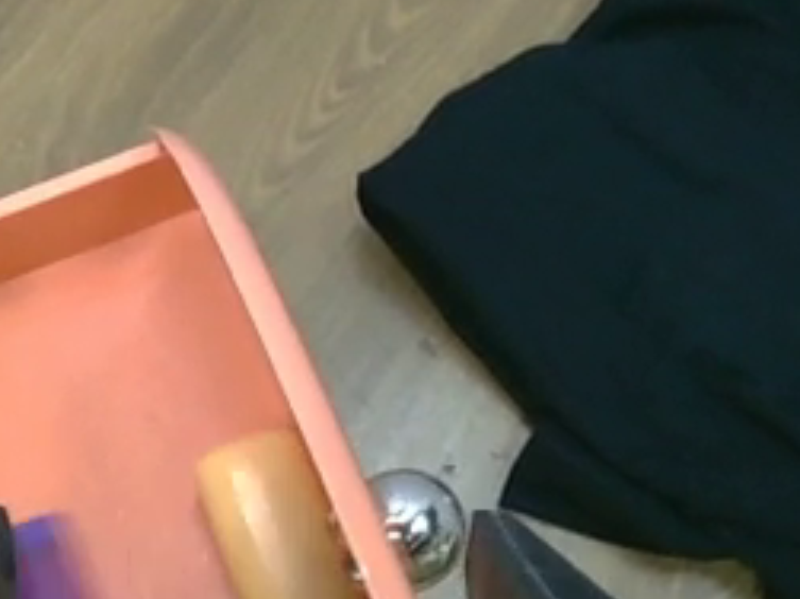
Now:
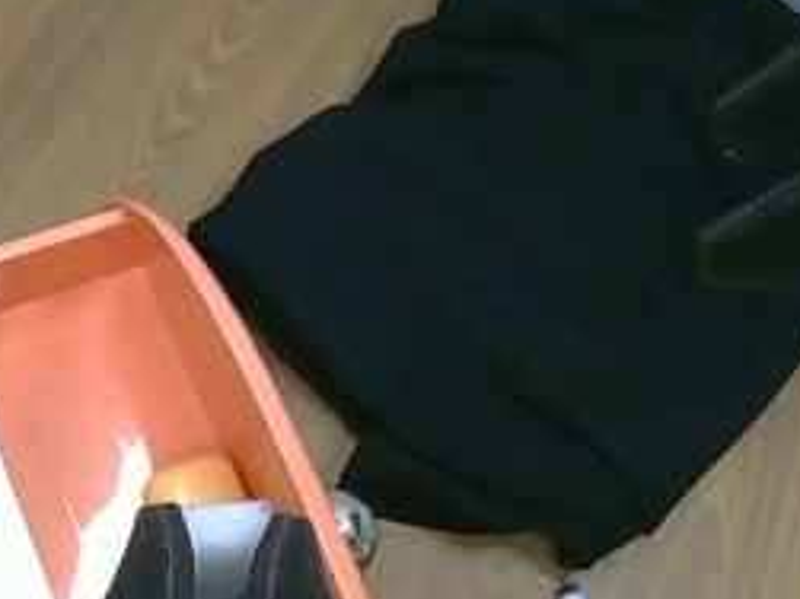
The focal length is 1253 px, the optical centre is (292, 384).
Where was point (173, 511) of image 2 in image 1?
moved
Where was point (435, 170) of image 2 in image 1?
[657, 123]
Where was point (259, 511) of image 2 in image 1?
moved
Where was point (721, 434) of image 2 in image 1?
out of view
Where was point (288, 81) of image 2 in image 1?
[498, 15]
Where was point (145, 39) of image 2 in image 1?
out of view
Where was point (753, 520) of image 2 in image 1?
out of view
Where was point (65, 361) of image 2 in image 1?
[112, 332]
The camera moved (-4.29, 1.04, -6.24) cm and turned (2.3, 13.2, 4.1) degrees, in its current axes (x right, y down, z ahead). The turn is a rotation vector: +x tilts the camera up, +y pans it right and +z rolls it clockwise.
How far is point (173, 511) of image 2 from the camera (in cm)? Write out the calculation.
Match in image 1: it moved, so can't triangulate
Depth ≈ 14.1 cm
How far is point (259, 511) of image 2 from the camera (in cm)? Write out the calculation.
Match in image 1: it moved, so can't triangulate
Depth ≈ 14.5 cm
